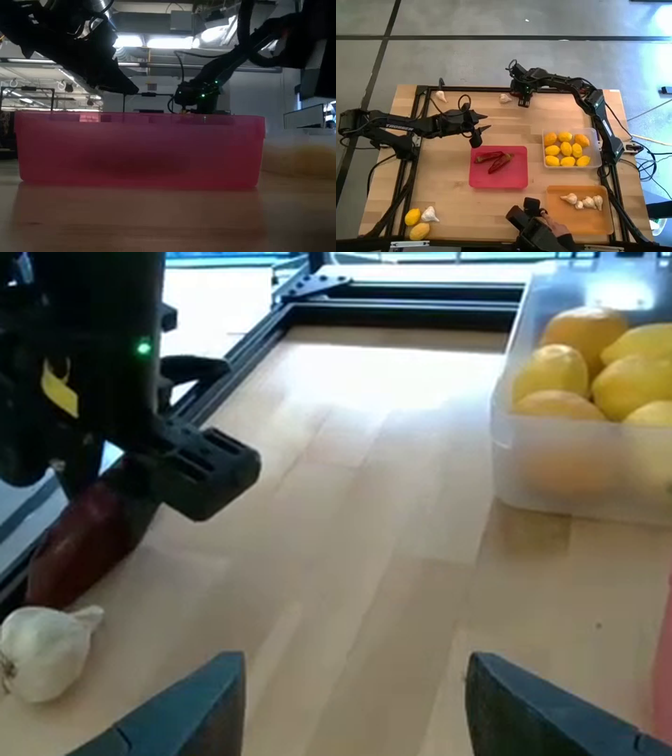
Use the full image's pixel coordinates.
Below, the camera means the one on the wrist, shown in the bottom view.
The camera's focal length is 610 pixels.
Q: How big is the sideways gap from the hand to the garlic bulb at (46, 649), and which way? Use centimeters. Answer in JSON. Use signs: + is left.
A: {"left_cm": 13.7}
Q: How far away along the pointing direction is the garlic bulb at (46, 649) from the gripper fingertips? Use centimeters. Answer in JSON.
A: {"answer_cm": 16.7}
